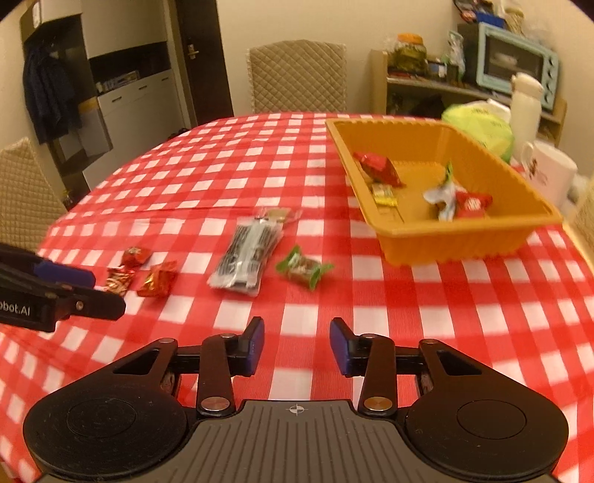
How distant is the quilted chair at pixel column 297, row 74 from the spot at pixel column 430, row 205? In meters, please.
About 1.034 m, straight-line.
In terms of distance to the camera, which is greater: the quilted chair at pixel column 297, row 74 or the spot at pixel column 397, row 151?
The more distant is the quilted chair at pixel column 297, row 74.
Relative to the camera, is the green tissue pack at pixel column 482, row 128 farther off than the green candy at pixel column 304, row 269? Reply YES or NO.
YES.
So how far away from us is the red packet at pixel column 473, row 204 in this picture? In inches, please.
Somewhere near 10.0 in.
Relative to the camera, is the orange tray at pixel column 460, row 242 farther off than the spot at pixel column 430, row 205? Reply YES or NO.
NO.
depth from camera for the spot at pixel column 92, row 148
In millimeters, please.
1780 mm.
